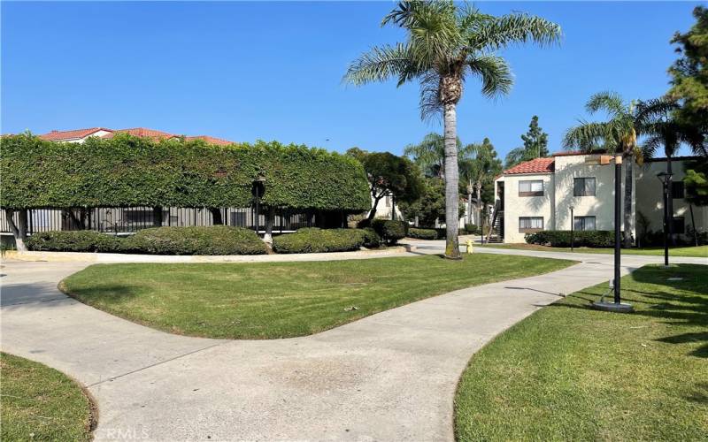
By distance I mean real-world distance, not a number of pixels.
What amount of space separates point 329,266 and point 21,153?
40.2 ft

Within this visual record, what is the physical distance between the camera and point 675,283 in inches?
509

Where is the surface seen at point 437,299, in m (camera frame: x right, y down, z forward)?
(1.78, 1.67, 10.25)

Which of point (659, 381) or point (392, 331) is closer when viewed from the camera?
point (659, 381)

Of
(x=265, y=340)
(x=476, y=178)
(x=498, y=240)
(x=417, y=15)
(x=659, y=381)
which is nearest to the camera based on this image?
(x=659, y=381)

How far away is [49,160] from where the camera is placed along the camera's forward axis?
17.9 metres

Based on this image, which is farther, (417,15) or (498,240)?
(498,240)

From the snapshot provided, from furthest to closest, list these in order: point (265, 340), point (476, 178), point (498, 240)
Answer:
point (476, 178)
point (498, 240)
point (265, 340)

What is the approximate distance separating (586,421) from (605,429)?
171mm

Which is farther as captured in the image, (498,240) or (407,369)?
(498,240)

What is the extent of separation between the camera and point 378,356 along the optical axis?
583 centimetres

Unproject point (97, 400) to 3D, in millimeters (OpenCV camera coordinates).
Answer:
(-2326, 1635, 4363)

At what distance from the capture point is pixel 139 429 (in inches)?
150

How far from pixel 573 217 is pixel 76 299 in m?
33.2

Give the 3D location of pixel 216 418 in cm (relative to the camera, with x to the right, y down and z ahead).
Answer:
(-114, 164, 399)

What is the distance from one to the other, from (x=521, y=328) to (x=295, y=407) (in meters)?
4.28

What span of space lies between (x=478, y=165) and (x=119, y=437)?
185 feet

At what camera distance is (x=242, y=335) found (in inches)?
264

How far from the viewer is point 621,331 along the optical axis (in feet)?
22.8

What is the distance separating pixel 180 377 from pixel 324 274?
1000cm

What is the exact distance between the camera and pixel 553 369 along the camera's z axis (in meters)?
5.14

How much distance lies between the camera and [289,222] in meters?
25.0

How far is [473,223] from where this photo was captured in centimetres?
7744
